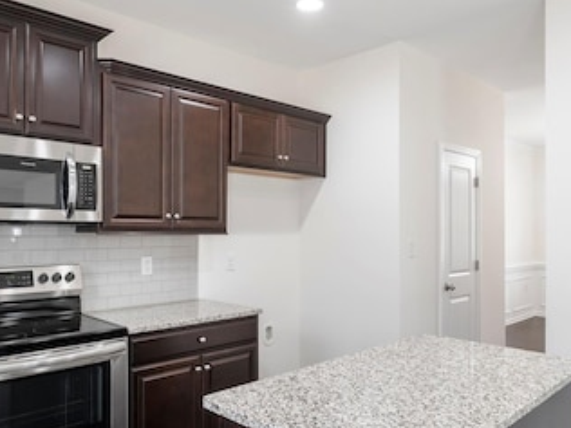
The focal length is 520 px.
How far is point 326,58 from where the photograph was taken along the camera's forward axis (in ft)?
13.9

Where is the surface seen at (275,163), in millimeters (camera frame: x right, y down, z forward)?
(-78, -359, 3784)

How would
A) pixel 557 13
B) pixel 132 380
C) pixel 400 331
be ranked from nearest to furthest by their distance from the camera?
pixel 132 380 < pixel 557 13 < pixel 400 331

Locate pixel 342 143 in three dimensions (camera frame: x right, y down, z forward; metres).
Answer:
(0.44, -0.55, 4.17)

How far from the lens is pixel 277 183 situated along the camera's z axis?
14.1ft

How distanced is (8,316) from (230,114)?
182 cm

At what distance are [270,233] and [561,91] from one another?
222 centimetres

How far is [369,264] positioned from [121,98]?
2.11 m

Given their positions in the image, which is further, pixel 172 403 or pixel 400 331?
pixel 400 331

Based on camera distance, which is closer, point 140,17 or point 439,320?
point 140,17

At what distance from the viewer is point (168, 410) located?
2.76 metres

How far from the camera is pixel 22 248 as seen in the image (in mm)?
2777

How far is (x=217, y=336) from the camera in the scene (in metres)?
3.01

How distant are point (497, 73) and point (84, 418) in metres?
4.24

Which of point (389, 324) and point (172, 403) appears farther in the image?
point (389, 324)

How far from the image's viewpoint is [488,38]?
152 inches

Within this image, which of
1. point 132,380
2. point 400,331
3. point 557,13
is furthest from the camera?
point 400,331

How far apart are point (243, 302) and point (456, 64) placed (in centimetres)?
263

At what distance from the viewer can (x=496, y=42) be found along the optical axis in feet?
12.9

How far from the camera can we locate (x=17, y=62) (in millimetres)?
2478

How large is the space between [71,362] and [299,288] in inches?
93.0

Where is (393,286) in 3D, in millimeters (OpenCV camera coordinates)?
(775, 533, 3771)

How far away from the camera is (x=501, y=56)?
13.9 feet
